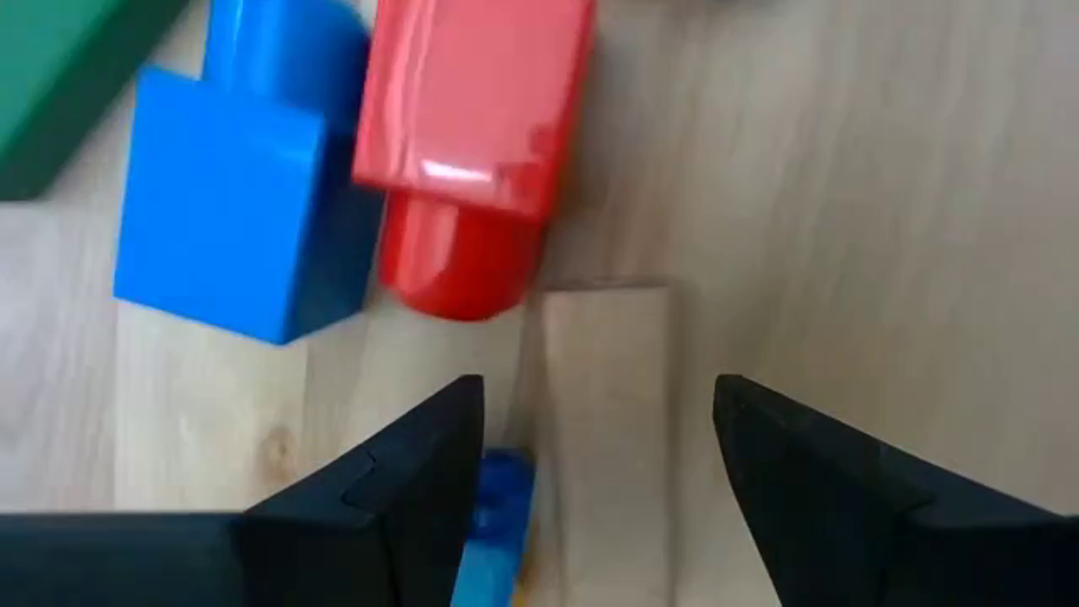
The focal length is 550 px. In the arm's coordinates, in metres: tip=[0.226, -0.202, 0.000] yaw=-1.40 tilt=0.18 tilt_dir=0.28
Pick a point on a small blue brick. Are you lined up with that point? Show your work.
Small blue brick: at (248, 225)
Spot straight below the gripper: (590, 381)
Error right in the image ≈ -0.059 m
Error up in the image ≈ 0.036 m
Image right, in the arm's axes = (cos(yaw), sin(yaw)) = (cos(-1.40), sin(-1.40)) = (0.170, -0.985)
Image up, in the arm's axes = (-sin(yaw), cos(yaw)) = (0.985, 0.170)
Move = error right × image right + error up × image up = -0.059 × (0.170, -0.985) + 0.036 × (0.985, 0.170) = (0.025, 0.064) m
Goal = tip + move = (0.226, -0.202) + (0.025, 0.064) = (0.251, -0.138) m
Distance to move = √(0.025² + 0.064²) = 0.069 m
Lined up (within 0.02 m)? 0.069 ≥ 0.02, so no
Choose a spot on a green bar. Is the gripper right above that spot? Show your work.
Green bar: at (76, 42)
Spot straight below the gripper: (590, 381)
Error right in the image ≈ -0.100 m
Error up in the image ≈ 0.071 m
Image right, in the arm's axes = (cos(yaw), sin(yaw)) = (cos(-1.40), sin(-1.40)) = (0.170, -0.985)
Image up, in the arm's axes = (-sin(yaw), cos(yaw)) = (0.985, 0.170)
Move = error right × image right + error up × image up = -0.100 × (0.170, -0.985) + 0.071 × (0.985, 0.170) = (0.053, 0.111) m
Goal = tip + move = (0.226, -0.202) + (0.053, 0.111) = (0.279, -0.091) m
Distance to move = √(0.053² + 0.111²) = 0.123 m
Lined up (within 0.02 m)? 0.123 ≥ 0.02, so no
